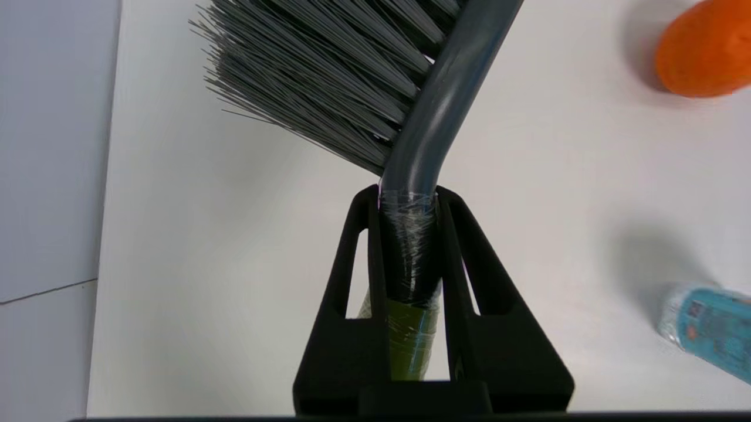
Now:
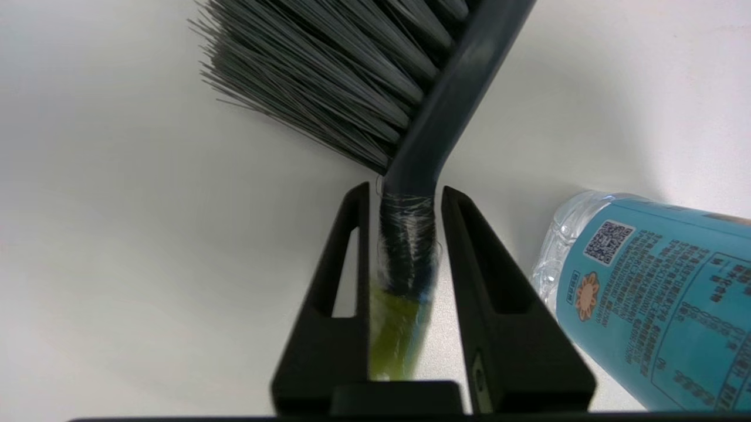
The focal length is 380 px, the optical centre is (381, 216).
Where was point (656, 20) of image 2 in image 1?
[690, 202]
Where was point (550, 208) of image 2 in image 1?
[665, 291]
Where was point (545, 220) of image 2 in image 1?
[665, 296]
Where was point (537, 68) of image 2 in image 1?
[642, 234]
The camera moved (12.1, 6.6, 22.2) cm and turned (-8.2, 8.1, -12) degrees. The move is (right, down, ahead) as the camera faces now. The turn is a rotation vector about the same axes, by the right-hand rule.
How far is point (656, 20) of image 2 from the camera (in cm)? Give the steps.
In image 1: (690, 202)
Lens distortion: small
Corrected for the turn = (690, 202) rotated by (8.2, -8.1, 12) degrees = (613, 205)
Shift in y = 205 - 20 = 185 px
Pixels from centre = 205 - 216 = -11 px
Depth = (focal length * move down - pixels from centre * move ahead) / shift = (380 * 6.6 - (-11) * 22.2) / 185 = (2508 - (-244.2)) / 185 = 2752.2 / 185 = 14.9 cm
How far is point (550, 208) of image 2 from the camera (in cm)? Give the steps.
In image 1: (665, 291)
Lens distortion: small
Corrected for the turn = (665, 291) rotated by (8.2, -8.1, 12) degrees = (570, 278)
Shift in y = 278 - 208 = 70 px
Pixels from centre = 278 - 216 = 62 px
Depth = (focal length * move down - pixels from centre * move ahead) / shift = (380 * 6.6 - 62 * 22.2) / 70 = (2508 - 1376.4) / 70 = 1131.6 / 70 = 16.2 cm
